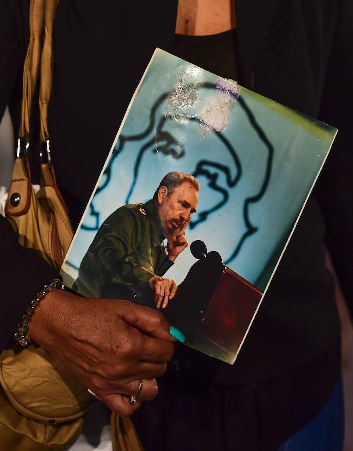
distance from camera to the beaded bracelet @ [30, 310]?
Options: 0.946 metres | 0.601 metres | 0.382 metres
0.601 metres
